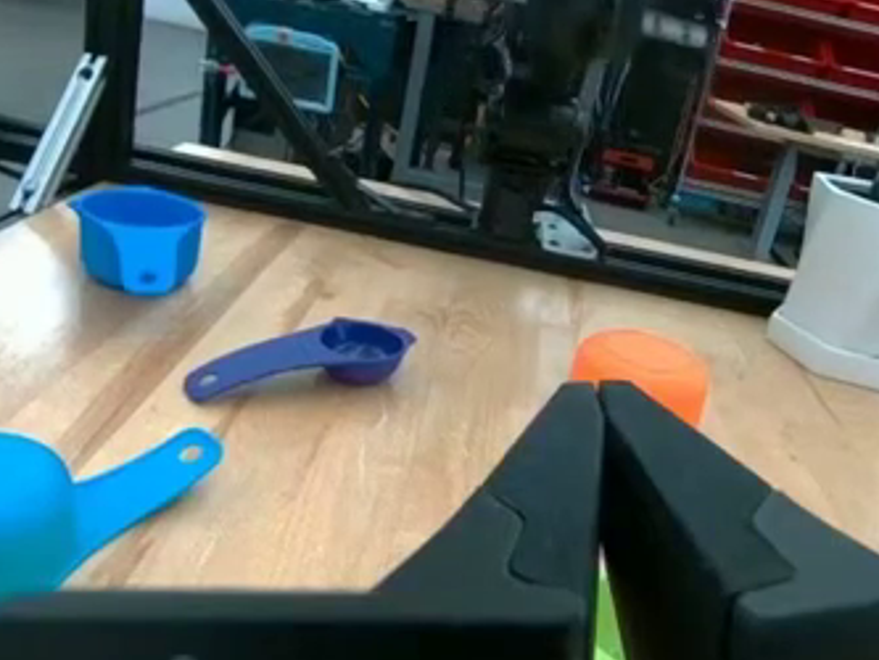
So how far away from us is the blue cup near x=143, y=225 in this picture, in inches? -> roughly 20.2 in
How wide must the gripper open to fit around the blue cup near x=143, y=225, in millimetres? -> roughly 70 mm
